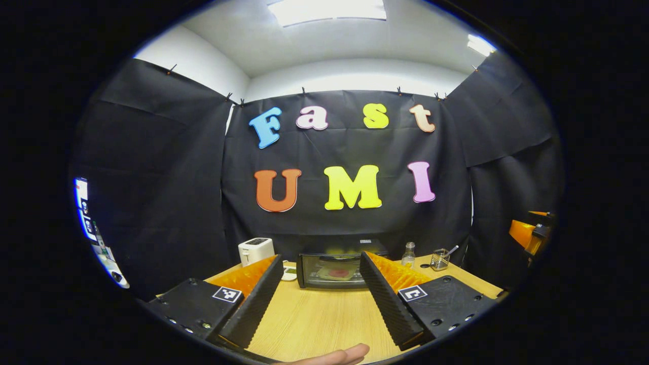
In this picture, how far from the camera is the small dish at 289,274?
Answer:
Around 24.7 in.
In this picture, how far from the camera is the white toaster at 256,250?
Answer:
Around 25.0 in.
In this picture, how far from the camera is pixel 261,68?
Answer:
Around 60.1 in.
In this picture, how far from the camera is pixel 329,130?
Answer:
Around 39.6 in.
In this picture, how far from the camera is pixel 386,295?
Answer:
Around 2.8 in.
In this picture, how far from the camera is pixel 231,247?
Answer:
Around 35.2 in.
